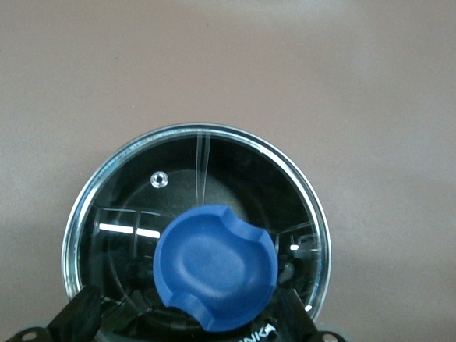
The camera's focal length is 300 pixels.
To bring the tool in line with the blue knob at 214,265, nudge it right.
